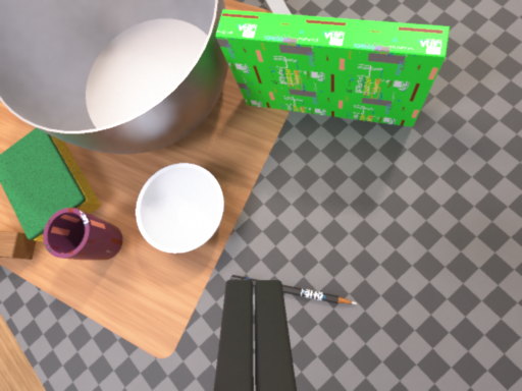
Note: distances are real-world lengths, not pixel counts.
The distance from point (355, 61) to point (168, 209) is 23 cm.
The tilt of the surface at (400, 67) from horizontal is 90°.
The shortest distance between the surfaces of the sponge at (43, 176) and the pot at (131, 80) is 2 cm.
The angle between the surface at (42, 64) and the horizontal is 76°.
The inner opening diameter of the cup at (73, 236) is 4 cm.
